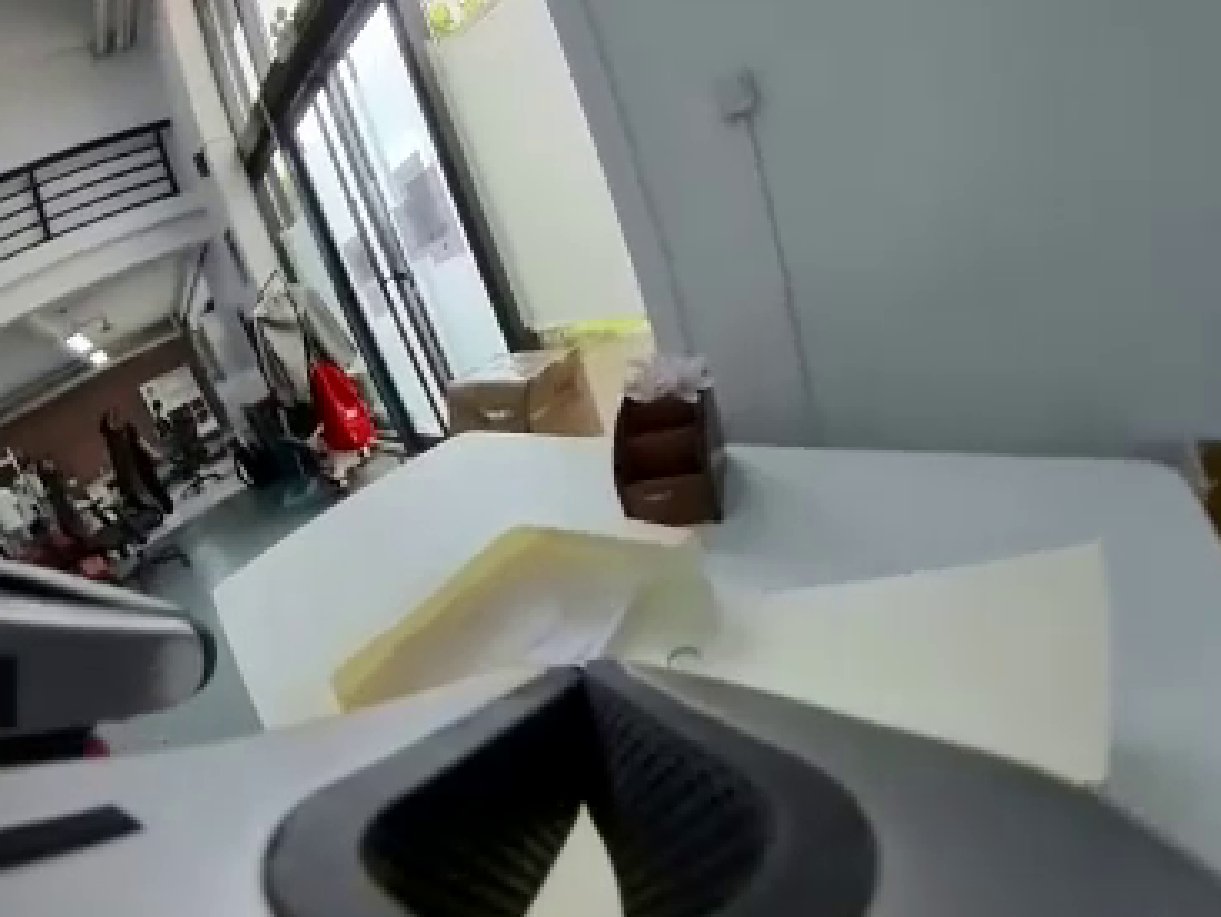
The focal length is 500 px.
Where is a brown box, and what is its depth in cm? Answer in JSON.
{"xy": [522, 395], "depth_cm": 157.4}
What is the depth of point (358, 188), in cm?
245.2
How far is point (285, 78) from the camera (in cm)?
240.0
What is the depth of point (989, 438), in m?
0.825
